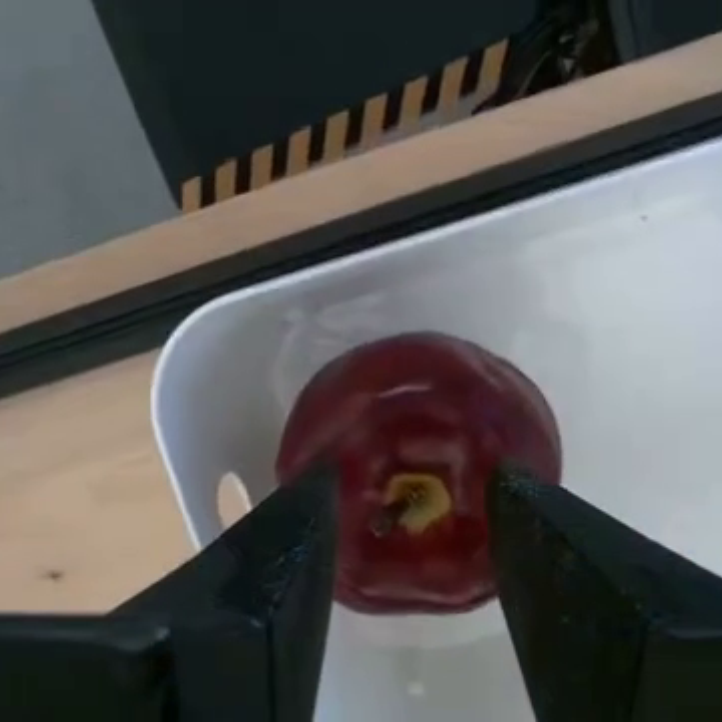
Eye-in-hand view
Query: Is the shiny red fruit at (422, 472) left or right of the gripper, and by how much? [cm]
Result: 0.5 cm to the right
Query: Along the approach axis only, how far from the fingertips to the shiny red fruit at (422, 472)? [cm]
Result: 2.1 cm
